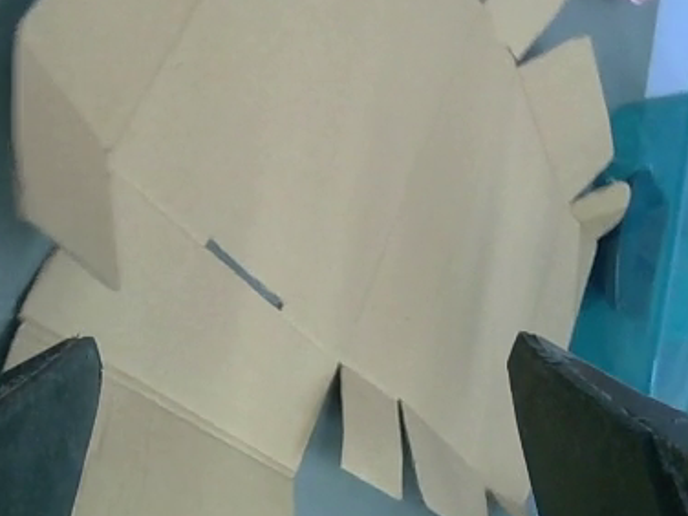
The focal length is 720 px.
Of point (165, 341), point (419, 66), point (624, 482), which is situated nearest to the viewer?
point (624, 482)

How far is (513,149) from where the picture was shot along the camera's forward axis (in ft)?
1.764

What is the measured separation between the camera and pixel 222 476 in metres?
0.307

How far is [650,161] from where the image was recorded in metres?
0.690

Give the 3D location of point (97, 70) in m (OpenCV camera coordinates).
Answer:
(-0.085, -0.064, 0.240)

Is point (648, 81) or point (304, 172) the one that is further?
point (648, 81)

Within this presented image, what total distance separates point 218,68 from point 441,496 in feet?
0.993

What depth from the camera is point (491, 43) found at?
491mm

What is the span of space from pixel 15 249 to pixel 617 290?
57.8 centimetres

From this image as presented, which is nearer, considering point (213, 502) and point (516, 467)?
point (213, 502)

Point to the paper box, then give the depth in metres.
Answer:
[324,130], 0.349 metres

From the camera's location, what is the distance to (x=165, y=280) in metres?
0.275

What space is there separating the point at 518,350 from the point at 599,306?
574 millimetres

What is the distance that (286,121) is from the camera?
0.325 metres

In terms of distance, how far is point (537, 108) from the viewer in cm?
56.6

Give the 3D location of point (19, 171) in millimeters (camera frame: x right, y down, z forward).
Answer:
(-86, -23, 184)

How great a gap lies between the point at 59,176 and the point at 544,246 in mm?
478

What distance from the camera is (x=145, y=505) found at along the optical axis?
0.855 ft
